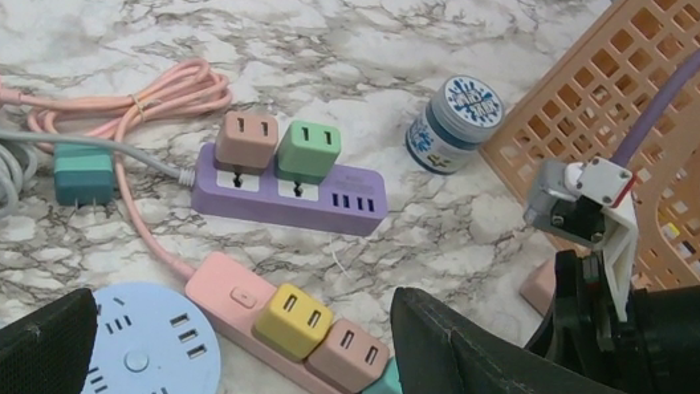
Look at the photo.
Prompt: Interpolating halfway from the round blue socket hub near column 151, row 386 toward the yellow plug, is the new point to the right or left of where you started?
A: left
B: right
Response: B

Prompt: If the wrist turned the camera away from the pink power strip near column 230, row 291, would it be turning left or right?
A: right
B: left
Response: A

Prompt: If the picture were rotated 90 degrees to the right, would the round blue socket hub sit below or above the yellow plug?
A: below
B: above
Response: B

